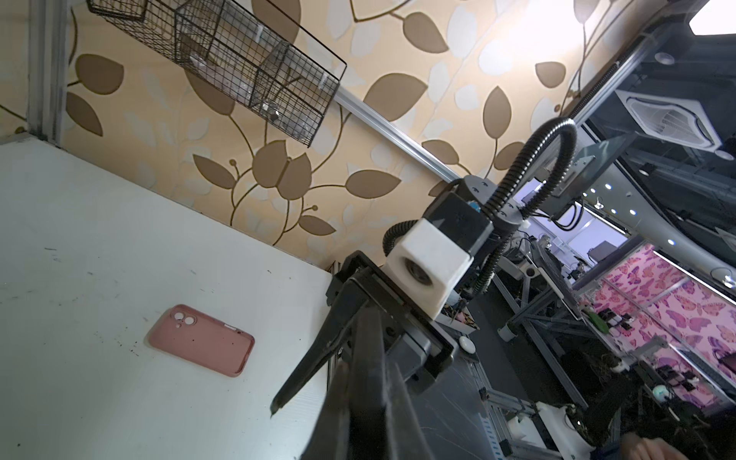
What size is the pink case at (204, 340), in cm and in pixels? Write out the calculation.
True size ≈ 15.7 cm
Endpoints: (157, 321), (247, 359)
Size in the image = √((247 - 157)² + (359 - 321)²) = 98 px
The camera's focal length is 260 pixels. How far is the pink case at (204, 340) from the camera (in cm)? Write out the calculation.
Distance from the camera = focal length · true size / size in the image = 260 · 15.7 / 98 = 41.7 cm
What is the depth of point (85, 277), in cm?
40.8
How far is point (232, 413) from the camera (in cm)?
39.2
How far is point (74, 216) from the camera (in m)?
0.465
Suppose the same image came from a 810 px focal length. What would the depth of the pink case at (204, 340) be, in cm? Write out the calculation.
Distance from the camera = focal length · true size / size in the image = 810 · 15.7 / 98 = 129.8 cm
